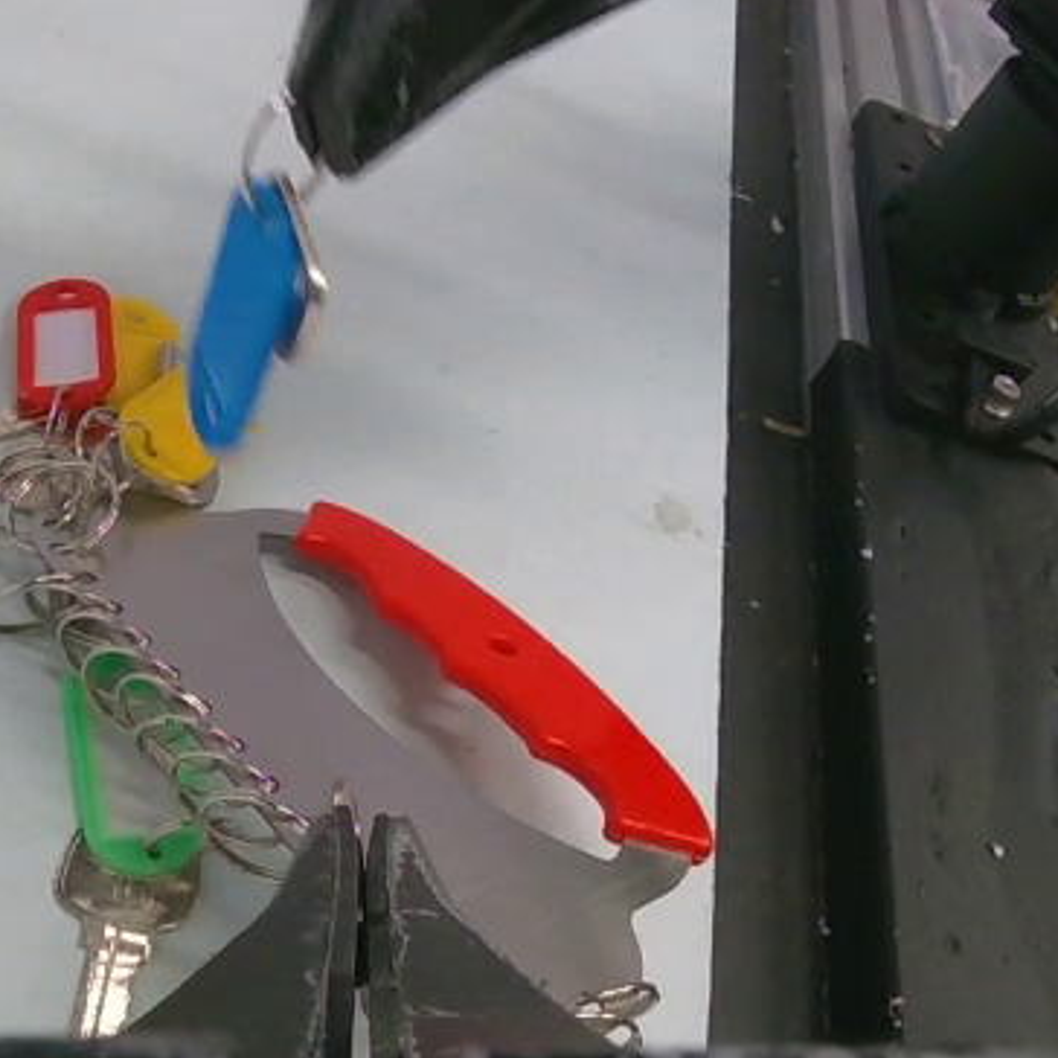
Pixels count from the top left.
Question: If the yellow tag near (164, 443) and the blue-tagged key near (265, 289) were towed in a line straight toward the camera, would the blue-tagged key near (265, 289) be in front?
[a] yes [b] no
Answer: a

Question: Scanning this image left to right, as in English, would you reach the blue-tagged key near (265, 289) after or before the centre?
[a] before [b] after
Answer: a

